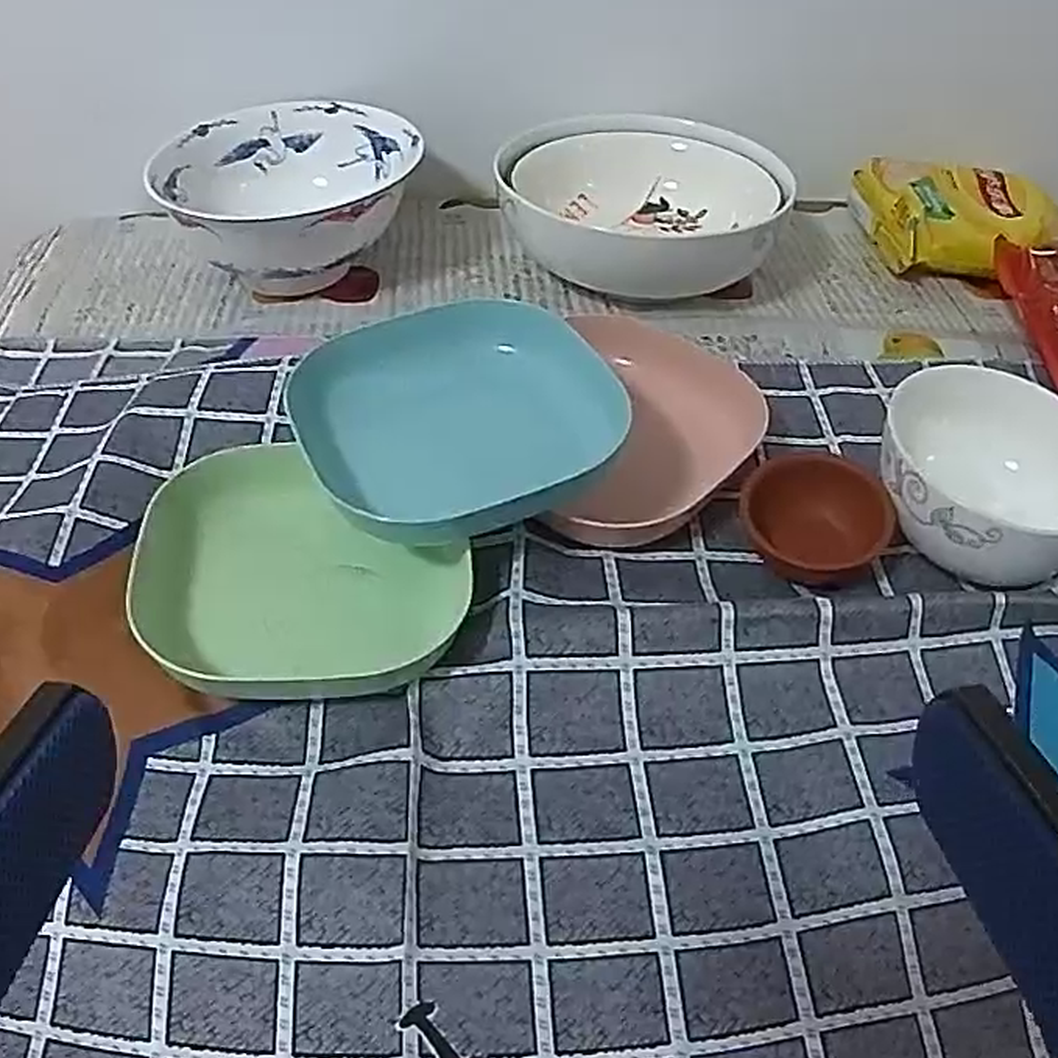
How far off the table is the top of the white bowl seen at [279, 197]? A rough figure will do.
8 cm
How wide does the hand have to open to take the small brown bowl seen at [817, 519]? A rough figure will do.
7 cm
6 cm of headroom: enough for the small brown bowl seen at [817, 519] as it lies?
yep
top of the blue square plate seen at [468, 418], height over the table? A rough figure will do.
5 cm
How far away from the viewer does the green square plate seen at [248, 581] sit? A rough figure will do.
41 cm
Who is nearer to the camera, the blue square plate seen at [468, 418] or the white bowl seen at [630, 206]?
the blue square plate
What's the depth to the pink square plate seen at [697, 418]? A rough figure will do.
50 cm
